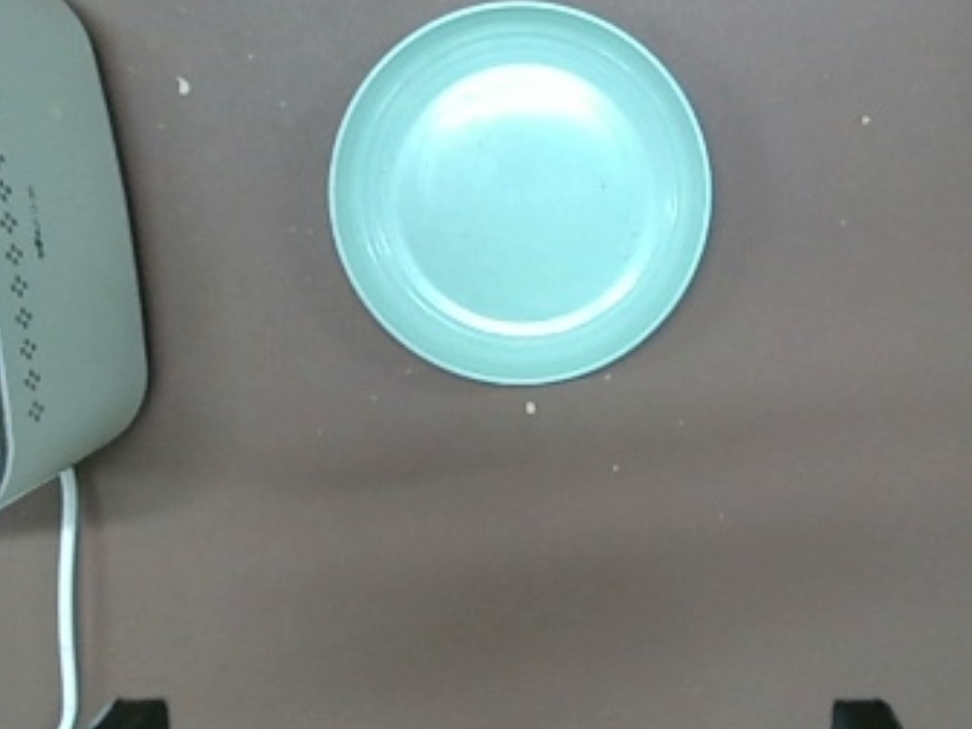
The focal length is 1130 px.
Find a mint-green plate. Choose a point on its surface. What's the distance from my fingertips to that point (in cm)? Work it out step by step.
Where the fingertips would meet: at (505, 722), depth: about 16.4 cm
Mint-green plate: at (519, 172), depth: about 60.1 cm
Ahead = object depth - fingertip depth = 60.1 - 16.4 = 43.7 cm
Right of the fingertips: about -2.0 cm
Down from the fingertips: about -13.0 cm
Distance = sqrt(ahead^2 + right^2 + down^2) = sqrt(43.7^2 + (-2.0)^2 + (-13.0)^2) = 45.6 cm
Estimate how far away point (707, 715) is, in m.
0.651
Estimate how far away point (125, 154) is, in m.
0.603
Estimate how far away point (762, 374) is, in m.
0.627
